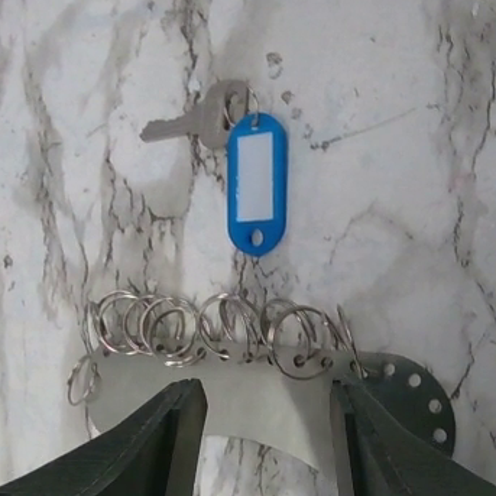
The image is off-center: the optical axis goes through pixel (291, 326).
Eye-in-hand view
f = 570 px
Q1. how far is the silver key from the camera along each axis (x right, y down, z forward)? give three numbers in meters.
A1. (-0.030, -0.077, 0.209)

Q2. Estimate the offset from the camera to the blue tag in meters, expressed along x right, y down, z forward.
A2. (-0.011, -0.058, 0.195)

